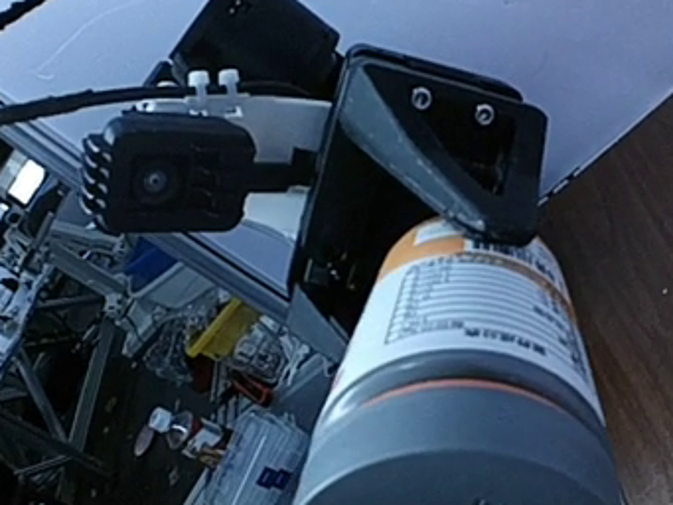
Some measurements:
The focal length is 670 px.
> Under 17 cm from the camera, the spot at pixel (218, 4)? Write 1 for yes and 0 for no.
0
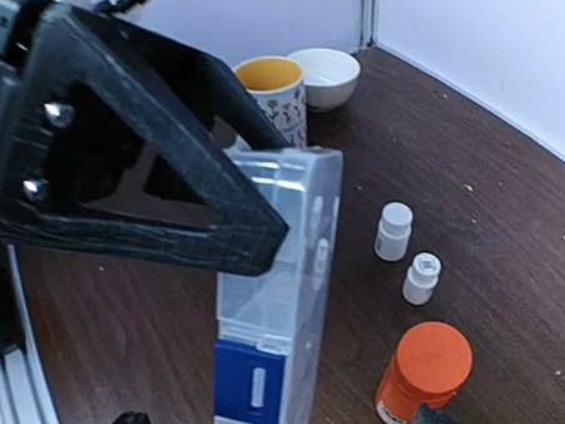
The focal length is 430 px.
> Under 24 cm from the camera, the spot at pixel (477, 353)? Write 1 for yes and 0 for no.
0
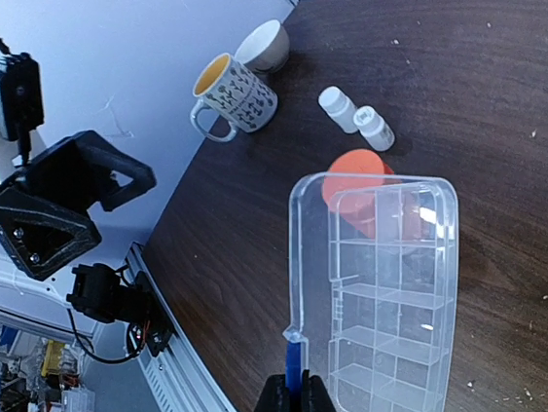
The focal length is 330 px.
> Under 40 cm from the camera, the spot at pixel (44, 231)? Write 1 for yes and 0 for no.
1
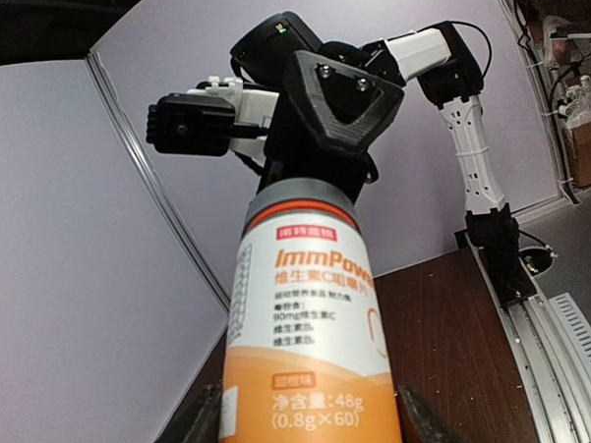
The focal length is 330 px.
> Under 30 cm from the camera, the spot at pixel (493, 250)? Write 1 for yes and 0 for no.
0
